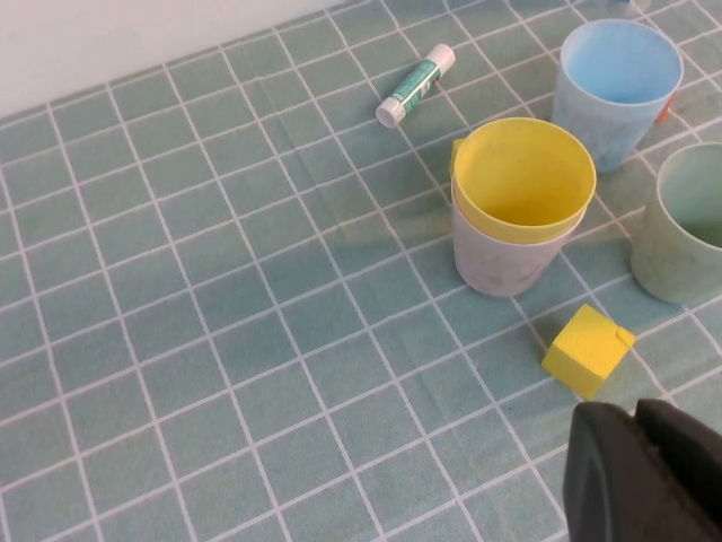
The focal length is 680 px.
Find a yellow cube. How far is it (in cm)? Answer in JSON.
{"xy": [587, 350], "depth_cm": 39.5}
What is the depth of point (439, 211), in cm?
48.6
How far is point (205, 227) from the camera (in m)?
0.485
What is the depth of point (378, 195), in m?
0.495
